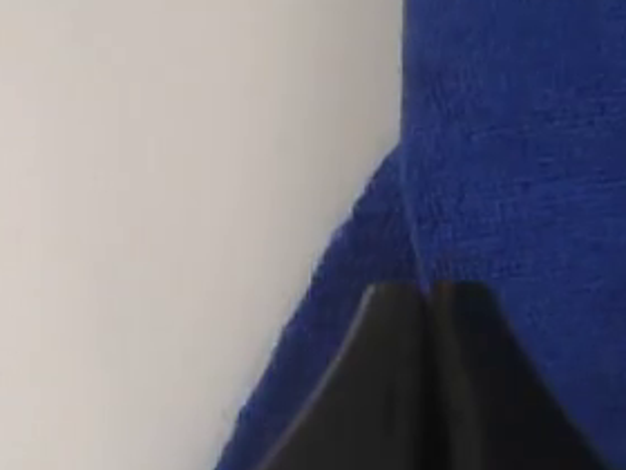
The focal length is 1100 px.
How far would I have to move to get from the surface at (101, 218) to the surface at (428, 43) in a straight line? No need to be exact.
7 cm

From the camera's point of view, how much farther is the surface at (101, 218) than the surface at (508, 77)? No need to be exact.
4 cm

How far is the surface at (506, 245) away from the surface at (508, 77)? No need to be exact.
2 cm

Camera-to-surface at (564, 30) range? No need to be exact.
15 cm

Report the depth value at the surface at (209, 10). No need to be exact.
19 cm

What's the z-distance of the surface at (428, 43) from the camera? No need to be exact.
15 cm

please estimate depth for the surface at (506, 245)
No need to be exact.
15 cm

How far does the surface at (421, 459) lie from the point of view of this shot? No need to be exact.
9 cm

